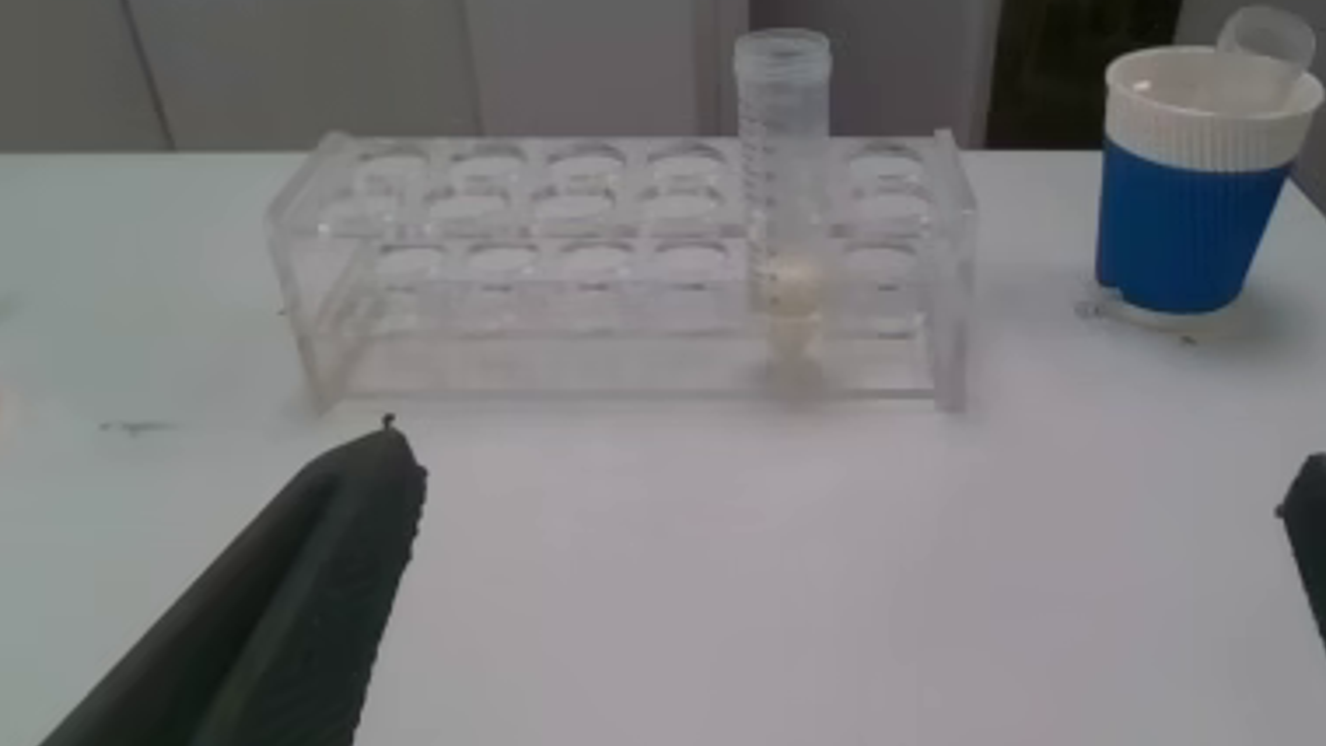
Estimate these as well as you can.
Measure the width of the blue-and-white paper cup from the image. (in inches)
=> about 2.5 inches
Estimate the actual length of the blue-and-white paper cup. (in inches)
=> about 3.9 inches
